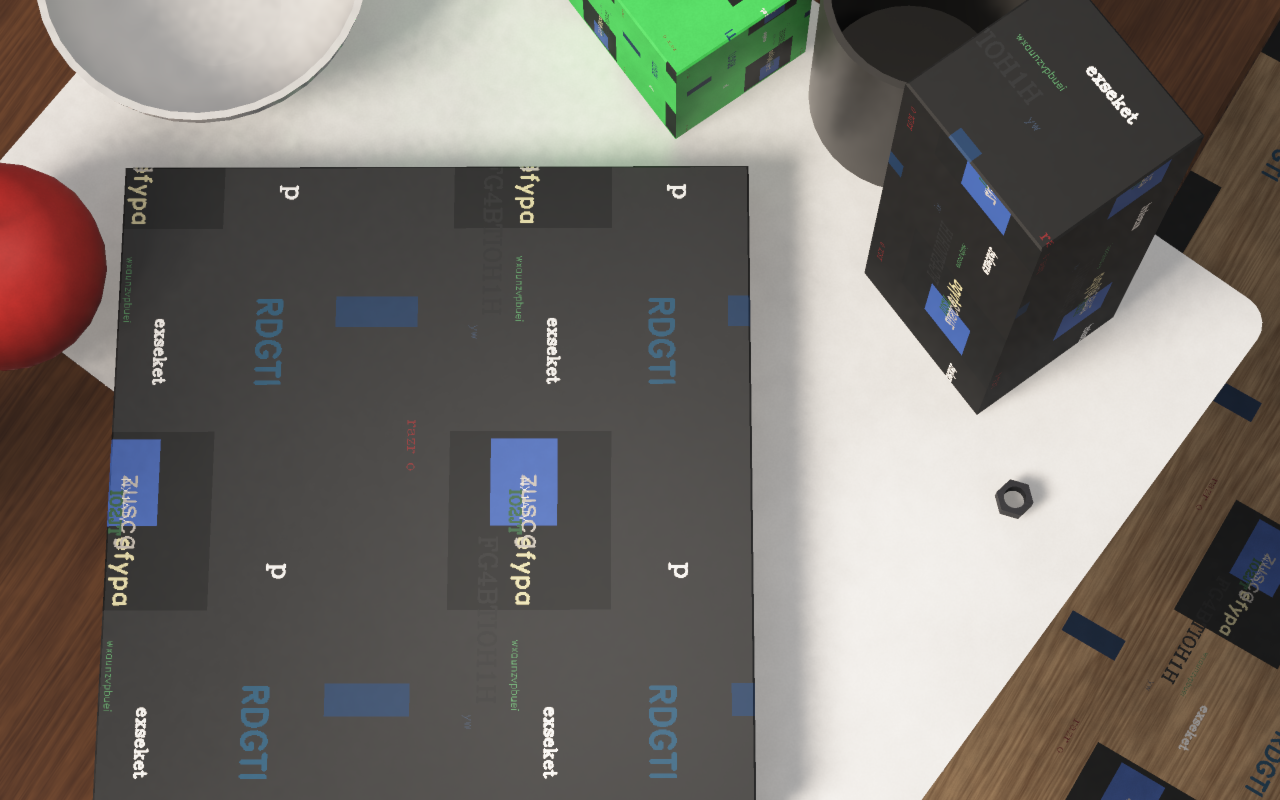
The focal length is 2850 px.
Query: Estimate how far the nut @ (1017,488) lies from the box @ (1024,192) in the physical scene. Answer in millimeters.
Result: about 202mm
Query: Report the depth value at the box @ (1024,192). Answer in millimeters.
Result: about 937mm
Query: Judge whether the nut @ (1017,488) lies more than 2000mm away from the camera. Reply YES or NO.
Result: NO
